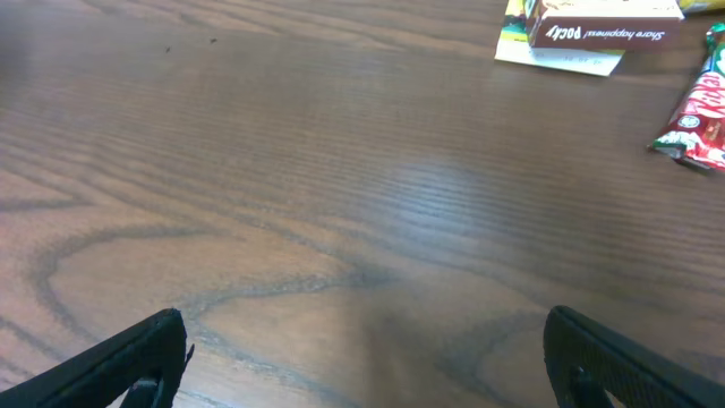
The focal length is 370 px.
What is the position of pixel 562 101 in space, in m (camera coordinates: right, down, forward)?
(0.138, -0.069, 0.248)

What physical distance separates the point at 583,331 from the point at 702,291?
15.8 cm

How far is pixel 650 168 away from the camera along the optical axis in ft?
0.713

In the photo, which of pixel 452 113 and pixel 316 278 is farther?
pixel 452 113

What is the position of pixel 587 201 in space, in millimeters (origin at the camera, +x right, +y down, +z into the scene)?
(130, -1, 208)

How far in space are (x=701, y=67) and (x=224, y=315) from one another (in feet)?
1.165

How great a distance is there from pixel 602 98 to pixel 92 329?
337mm

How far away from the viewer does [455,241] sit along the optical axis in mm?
200

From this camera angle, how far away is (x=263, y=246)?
205 mm

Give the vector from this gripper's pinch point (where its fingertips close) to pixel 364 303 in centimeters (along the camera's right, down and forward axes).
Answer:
(0.3, 1.6, 9.1)

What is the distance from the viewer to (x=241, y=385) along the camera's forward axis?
170 mm

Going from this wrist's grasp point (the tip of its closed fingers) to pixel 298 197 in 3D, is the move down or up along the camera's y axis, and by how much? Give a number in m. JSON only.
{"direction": "up", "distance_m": 0.038}

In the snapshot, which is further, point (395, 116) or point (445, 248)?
point (395, 116)

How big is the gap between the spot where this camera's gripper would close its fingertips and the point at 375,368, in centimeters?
8.7

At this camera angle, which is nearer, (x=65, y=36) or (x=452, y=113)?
(x=452, y=113)

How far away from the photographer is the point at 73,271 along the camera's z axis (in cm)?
20.4

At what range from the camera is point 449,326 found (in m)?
0.178

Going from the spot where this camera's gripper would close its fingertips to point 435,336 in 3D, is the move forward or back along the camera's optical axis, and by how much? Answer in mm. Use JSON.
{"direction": "forward", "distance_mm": 81}

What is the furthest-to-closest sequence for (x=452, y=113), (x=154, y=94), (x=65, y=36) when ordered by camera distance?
(x=65, y=36) > (x=154, y=94) > (x=452, y=113)

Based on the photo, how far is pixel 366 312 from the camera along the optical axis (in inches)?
7.23

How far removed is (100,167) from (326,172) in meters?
0.152

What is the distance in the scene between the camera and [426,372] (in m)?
0.168

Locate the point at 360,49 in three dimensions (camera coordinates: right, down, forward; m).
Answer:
(0.001, -0.119, 0.286)

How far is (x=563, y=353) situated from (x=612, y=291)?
123 millimetres

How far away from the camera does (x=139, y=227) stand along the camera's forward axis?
216 mm

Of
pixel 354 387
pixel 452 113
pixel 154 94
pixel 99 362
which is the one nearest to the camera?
pixel 99 362
